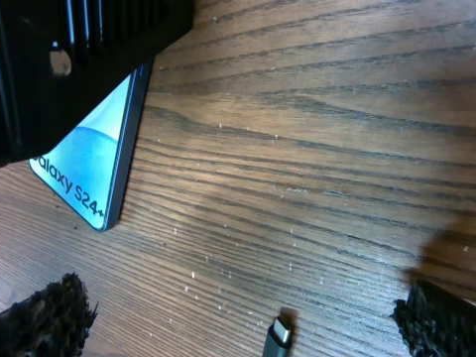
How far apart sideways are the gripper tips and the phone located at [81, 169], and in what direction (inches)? 3.5 inches to the left
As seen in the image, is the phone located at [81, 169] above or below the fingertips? above
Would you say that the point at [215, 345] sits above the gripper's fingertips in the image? no
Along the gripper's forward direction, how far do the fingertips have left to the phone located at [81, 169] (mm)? 82 millimetres
